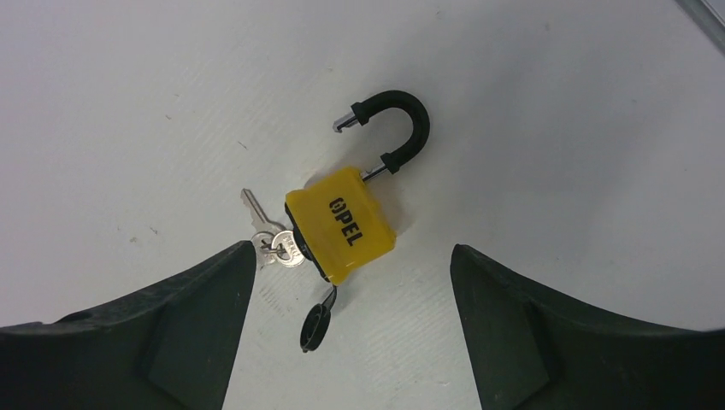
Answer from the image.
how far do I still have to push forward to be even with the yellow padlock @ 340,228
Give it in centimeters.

1.9 centimeters.

